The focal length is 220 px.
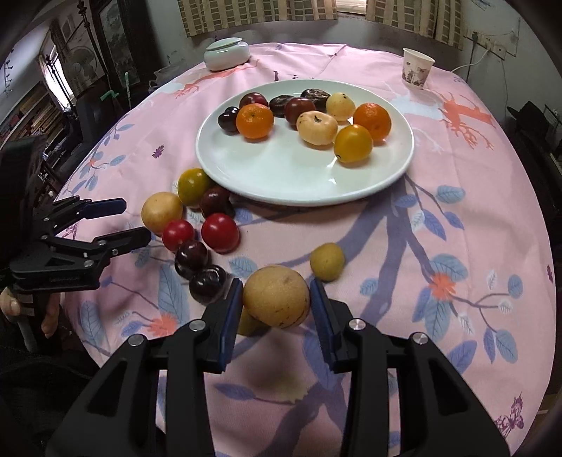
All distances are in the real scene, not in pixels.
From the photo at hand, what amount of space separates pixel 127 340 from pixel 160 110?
493 mm

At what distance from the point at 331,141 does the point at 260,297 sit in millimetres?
189

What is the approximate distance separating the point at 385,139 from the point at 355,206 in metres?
0.109

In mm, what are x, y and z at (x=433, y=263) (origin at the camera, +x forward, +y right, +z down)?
(147, 132, 28)

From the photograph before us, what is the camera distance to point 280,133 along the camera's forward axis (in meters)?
0.251

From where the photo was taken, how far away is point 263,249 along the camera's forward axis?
17.9 cm

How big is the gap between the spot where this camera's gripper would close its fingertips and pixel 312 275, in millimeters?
41

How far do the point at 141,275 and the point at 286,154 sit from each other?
19.9cm

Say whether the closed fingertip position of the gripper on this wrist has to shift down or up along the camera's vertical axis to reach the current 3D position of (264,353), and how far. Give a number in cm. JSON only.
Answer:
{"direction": "down", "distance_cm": 5.1}

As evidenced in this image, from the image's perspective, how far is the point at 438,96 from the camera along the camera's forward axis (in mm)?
288

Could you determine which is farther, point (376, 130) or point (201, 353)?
point (376, 130)

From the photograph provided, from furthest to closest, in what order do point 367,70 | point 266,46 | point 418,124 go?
point 266,46
point 367,70
point 418,124

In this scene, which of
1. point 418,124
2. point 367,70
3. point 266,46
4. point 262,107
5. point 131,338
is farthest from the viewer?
point 266,46

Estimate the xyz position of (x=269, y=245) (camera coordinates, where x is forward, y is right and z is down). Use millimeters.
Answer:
(180, -7, 13)

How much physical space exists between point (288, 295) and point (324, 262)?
6.0cm

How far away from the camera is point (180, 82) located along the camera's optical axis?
0.471m

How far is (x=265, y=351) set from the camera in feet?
0.444

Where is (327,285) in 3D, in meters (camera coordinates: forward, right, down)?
(0.156, 0.037, 0.042)

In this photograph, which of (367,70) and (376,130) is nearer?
(376,130)

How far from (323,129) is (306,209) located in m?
0.090

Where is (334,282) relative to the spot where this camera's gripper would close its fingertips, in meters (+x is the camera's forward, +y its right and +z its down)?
(0.027, 0.041, 0.004)

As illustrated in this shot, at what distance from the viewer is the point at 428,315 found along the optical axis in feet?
0.413

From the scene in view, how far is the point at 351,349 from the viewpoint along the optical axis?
0.067 m

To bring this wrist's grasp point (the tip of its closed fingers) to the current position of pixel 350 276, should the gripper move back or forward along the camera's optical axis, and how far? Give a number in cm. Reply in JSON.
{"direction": "forward", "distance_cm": 2.8}

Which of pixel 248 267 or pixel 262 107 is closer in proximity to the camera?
pixel 248 267

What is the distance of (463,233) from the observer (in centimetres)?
15.5

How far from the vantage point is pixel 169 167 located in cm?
25.9
